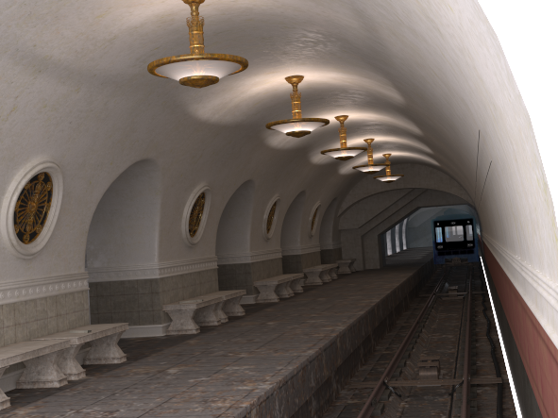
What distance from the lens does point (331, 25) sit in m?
9.05

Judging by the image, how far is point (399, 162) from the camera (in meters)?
31.2

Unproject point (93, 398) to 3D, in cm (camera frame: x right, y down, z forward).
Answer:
(-189, 194, 863)

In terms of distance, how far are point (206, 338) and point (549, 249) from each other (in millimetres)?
10346

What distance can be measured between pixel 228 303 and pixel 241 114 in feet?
14.6

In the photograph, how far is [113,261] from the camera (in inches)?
569

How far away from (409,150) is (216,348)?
48.5 feet

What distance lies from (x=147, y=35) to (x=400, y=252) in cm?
4887

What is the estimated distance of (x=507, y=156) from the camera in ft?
15.8

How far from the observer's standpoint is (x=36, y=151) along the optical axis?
382 inches

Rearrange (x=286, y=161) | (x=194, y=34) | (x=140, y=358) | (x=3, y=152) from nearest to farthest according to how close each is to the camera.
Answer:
(x=194, y=34), (x=3, y=152), (x=140, y=358), (x=286, y=161)

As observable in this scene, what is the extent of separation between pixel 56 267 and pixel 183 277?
4.80m

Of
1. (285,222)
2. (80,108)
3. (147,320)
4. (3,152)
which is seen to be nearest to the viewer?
(3,152)

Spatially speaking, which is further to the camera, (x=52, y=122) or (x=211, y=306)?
(x=211, y=306)

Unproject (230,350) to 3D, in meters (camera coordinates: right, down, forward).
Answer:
(-0.66, 1.96, 11.65)

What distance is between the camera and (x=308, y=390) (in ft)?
33.8

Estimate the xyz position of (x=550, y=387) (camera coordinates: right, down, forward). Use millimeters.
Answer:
(1388, 910, 4271)

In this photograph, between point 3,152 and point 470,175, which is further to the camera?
point 470,175

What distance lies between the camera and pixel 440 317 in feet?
80.8

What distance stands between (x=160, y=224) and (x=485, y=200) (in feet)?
17.7

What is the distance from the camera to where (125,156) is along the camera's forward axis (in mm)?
11957

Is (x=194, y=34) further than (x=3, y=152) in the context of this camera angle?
No

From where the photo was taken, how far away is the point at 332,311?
1639 centimetres
